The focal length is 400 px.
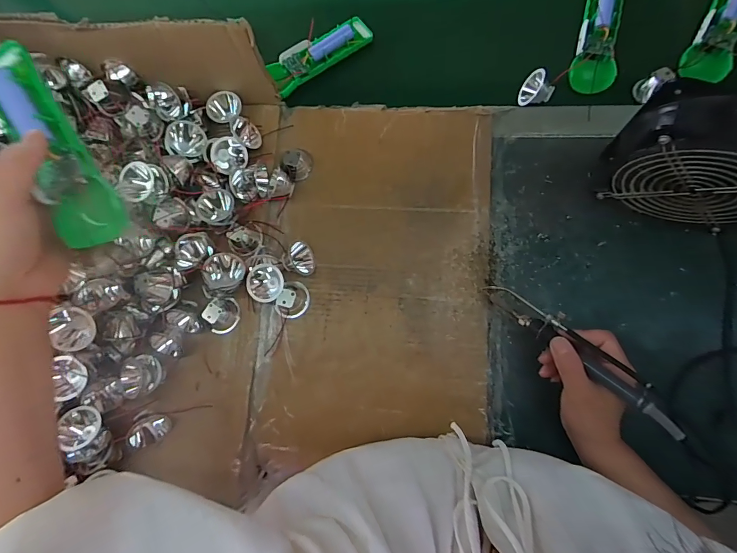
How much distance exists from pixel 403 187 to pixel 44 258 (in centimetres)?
35.3

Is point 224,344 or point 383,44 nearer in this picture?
point 224,344

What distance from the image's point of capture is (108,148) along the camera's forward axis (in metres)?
0.45

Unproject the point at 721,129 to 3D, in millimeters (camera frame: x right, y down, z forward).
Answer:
(266, -111, 301)

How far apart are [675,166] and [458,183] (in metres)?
0.21

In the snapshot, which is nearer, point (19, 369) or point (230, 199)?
point (19, 369)

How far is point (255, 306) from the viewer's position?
46.4 centimetres

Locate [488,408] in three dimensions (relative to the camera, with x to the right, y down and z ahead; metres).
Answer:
(0.124, 0.136, 0.413)

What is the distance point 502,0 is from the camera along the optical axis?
48.9 centimetres

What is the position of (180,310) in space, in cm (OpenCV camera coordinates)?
(-21.2, 3.8, 45.1)

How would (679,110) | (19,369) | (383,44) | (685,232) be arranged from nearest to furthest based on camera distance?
(19,369)
(679,110)
(685,232)
(383,44)

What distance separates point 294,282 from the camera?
1.559 ft

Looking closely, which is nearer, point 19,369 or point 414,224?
point 19,369

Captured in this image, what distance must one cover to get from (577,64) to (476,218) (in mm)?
209

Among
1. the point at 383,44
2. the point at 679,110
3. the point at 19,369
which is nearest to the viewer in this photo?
the point at 19,369

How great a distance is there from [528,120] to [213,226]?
0.40 meters

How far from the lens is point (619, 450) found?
13.37 inches

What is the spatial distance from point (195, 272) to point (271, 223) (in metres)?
0.11

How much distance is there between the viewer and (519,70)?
1.593ft

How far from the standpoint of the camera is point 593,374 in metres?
0.35

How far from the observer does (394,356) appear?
43.9 cm

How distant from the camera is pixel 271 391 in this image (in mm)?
446

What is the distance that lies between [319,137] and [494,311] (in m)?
0.30
